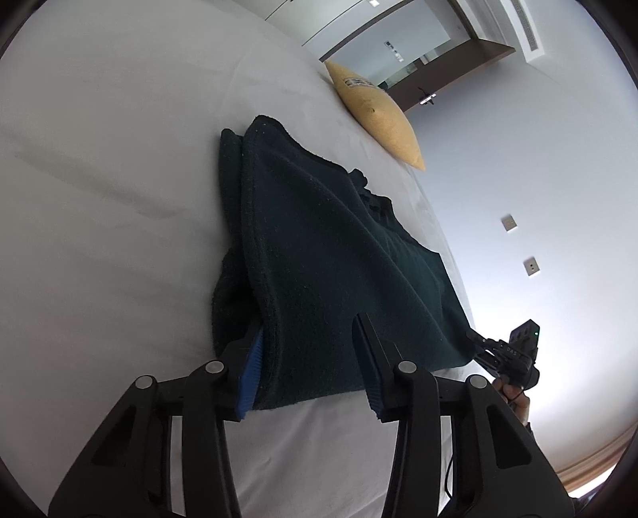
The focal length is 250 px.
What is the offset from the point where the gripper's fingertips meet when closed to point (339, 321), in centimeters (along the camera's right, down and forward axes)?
(2.1, 1.5, 6.1)

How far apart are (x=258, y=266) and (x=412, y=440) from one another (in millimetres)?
128

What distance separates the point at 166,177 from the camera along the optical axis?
14.5 cm

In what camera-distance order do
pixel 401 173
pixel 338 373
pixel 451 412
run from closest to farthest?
1. pixel 451 412
2. pixel 338 373
3. pixel 401 173

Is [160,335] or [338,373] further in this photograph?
[338,373]

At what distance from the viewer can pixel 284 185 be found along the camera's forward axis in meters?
0.222

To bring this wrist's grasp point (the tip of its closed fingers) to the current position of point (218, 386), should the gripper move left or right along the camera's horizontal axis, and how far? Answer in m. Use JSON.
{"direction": "left", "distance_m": 0.032}

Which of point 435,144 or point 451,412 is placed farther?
point 435,144

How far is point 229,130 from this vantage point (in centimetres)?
21.2

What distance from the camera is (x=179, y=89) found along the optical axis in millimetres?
185

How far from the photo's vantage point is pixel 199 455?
4.3 centimetres

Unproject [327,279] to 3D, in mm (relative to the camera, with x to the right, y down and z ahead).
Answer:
(12, 17, 207)

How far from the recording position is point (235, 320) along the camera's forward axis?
140 millimetres

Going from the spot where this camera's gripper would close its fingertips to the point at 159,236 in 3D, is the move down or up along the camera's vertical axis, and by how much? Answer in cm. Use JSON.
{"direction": "up", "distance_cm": 4.9}

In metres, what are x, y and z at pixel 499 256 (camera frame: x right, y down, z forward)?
(1.319, -0.022, 1.387)

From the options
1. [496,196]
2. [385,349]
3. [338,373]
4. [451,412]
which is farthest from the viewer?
[496,196]

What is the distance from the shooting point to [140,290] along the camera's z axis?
10.6 cm

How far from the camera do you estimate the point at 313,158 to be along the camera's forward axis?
29.0 cm

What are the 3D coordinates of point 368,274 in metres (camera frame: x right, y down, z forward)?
(0.055, 0.015, 0.244)

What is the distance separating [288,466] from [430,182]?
2.281 meters

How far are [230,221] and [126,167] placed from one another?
89 mm

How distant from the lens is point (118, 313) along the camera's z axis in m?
0.092

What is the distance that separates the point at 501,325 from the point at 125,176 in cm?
187.2

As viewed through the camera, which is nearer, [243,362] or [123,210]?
[243,362]

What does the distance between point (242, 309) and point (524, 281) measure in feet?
5.961

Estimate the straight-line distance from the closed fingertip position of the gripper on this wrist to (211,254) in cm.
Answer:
8.2

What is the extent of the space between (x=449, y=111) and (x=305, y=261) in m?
2.632
